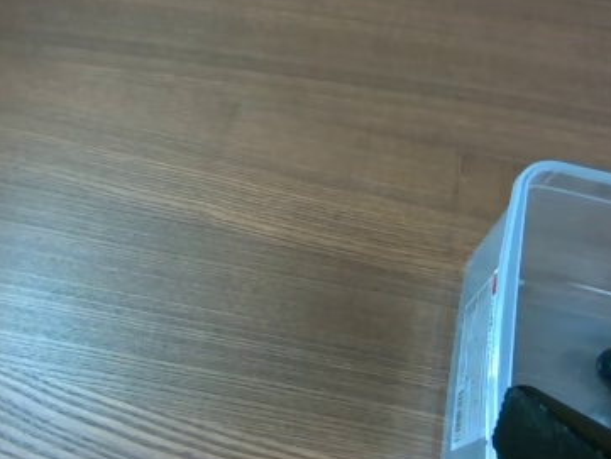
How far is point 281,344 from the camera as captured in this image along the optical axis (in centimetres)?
32.6

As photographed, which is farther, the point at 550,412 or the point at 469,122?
the point at 469,122

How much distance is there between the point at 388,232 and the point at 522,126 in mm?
138

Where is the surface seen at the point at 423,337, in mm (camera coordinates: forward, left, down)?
(339, -69, 64)

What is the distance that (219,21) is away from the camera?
435mm

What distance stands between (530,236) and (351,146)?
133mm

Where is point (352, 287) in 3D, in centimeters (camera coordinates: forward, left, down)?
(34.8, -2.8, 3.5)

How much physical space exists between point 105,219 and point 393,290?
0.190 metres

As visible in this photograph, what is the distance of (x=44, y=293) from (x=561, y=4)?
1.519 feet

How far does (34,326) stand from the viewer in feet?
1.029

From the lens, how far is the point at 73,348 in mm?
311

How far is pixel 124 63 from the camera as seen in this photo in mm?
408

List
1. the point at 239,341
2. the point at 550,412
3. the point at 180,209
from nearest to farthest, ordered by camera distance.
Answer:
the point at 550,412 < the point at 239,341 < the point at 180,209

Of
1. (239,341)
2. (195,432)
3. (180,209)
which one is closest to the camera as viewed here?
(195,432)

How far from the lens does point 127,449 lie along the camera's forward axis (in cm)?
29.2

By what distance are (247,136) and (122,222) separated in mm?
107

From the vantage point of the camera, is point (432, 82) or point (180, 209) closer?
point (180, 209)

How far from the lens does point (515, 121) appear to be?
16.44 inches

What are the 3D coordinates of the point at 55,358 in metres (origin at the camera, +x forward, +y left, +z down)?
(0.307, 0.146, 0.075)

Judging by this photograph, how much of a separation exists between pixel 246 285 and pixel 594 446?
0.275 meters

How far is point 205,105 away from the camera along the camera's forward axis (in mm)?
397

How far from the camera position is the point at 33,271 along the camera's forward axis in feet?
1.075
